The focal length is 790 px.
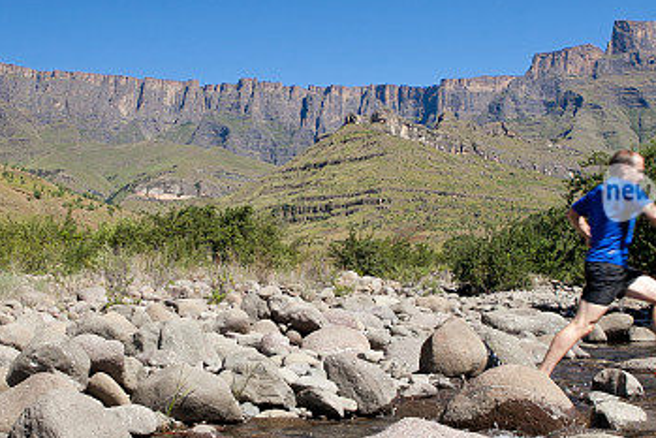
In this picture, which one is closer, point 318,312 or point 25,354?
point 25,354

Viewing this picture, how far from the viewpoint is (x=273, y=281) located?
29.8 metres

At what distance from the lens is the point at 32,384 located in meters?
10.3

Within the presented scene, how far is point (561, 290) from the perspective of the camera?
4183cm

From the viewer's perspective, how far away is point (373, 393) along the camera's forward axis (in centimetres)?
1188

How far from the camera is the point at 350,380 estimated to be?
1209cm

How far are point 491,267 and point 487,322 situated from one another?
20.2 meters

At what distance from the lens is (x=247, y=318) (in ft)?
55.9

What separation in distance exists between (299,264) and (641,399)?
72.8 ft

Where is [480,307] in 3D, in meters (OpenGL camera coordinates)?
(5.75, -3.38, -31.17)

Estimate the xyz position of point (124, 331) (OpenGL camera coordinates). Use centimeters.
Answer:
(-371, -205, -1422)

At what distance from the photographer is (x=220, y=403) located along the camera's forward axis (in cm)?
1080

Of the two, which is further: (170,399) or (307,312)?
(307,312)

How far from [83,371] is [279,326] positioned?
7.11m

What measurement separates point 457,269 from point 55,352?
35.2 metres

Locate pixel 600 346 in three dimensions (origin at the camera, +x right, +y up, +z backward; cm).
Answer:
(682, -322, -2082)

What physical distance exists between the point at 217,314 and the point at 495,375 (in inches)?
385

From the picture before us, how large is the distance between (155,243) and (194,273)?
360 centimetres

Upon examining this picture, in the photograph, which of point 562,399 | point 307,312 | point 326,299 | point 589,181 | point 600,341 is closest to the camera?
point 562,399

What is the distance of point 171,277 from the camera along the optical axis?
88.4ft

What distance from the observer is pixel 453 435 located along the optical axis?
6.89 m

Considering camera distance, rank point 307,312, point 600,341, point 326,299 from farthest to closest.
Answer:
point 326,299 → point 600,341 → point 307,312

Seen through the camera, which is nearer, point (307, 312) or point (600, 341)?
point (307, 312)
